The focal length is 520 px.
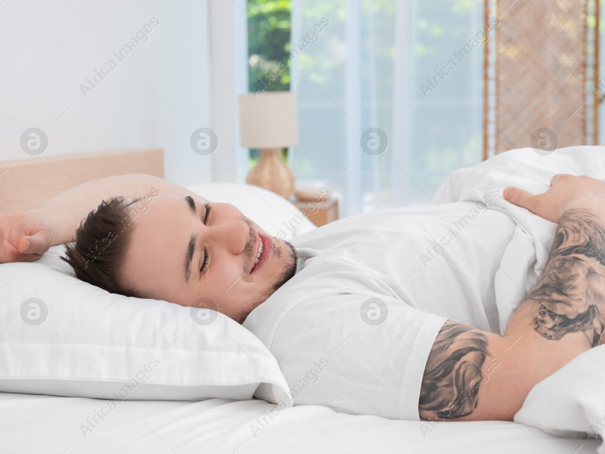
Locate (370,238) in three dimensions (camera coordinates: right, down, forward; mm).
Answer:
(133, 22, 1025)

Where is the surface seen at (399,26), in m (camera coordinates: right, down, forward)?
(0.59, -1.22, 3.21)

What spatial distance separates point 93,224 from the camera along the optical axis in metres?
1.01

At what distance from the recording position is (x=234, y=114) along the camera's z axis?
11.0 feet

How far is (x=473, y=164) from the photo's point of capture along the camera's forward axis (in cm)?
334

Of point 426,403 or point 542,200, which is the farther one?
point 542,200

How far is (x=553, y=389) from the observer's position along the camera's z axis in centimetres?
65

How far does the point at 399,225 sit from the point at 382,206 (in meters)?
2.40

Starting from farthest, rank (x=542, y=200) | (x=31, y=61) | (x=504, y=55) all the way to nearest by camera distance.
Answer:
(x=504, y=55)
(x=31, y=61)
(x=542, y=200)

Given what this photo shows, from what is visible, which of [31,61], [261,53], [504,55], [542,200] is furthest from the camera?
[261,53]

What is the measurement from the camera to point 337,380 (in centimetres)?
77

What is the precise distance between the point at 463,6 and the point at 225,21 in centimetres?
146

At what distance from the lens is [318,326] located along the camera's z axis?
804mm

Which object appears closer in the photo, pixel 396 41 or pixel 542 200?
pixel 542 200

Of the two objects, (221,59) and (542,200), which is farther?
(221,59)

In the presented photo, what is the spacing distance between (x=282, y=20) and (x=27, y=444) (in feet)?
10.7

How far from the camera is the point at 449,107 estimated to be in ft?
10.8

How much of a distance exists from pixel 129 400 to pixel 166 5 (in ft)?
7.44

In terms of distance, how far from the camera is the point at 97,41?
190cm

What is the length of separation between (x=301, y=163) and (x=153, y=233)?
101 inches

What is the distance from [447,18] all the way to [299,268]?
2657mm

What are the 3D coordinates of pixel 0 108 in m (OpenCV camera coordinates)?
(-0.81, -0.32, 1.38)

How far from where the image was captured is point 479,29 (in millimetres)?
3162
